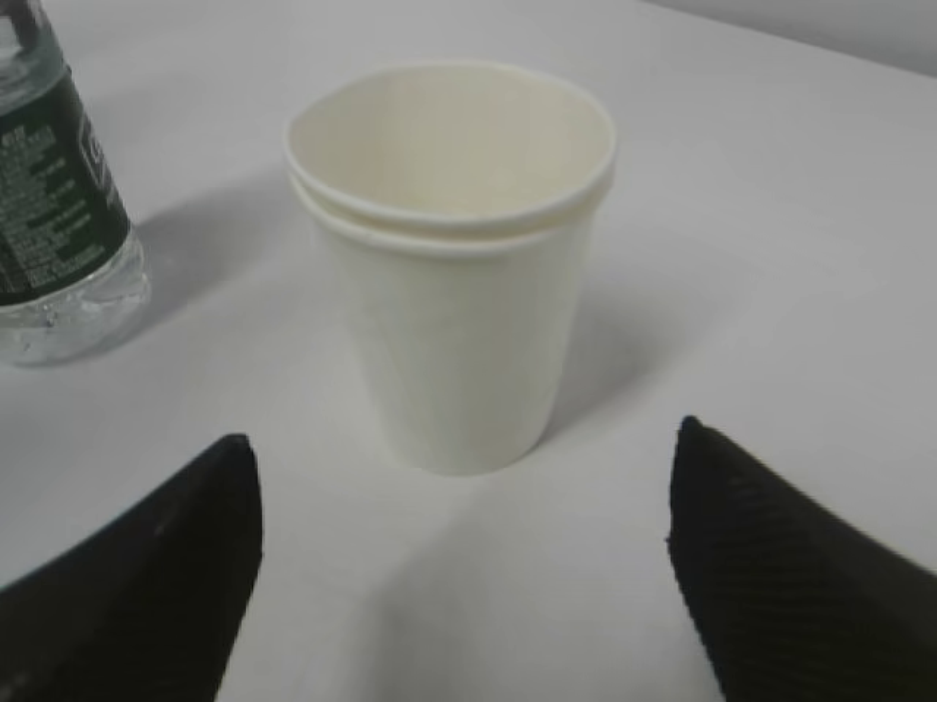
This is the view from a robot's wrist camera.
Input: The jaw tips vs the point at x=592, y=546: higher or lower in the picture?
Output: higher
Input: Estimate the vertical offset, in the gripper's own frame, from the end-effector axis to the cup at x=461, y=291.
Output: up by 21 millimetres
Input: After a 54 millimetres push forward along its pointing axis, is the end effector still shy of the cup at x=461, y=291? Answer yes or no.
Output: no
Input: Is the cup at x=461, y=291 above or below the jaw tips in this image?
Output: above
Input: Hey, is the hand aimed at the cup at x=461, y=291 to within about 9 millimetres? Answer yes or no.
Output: no
